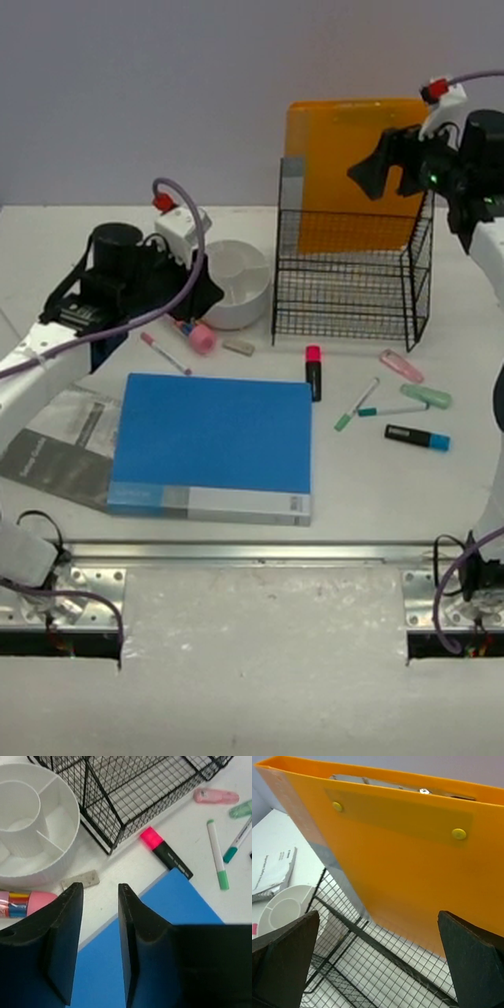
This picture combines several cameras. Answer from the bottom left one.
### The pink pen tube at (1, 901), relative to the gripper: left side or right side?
left

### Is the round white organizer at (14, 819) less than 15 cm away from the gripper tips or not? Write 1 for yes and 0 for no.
0

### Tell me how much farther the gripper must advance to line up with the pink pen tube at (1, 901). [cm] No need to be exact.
about 7 cm

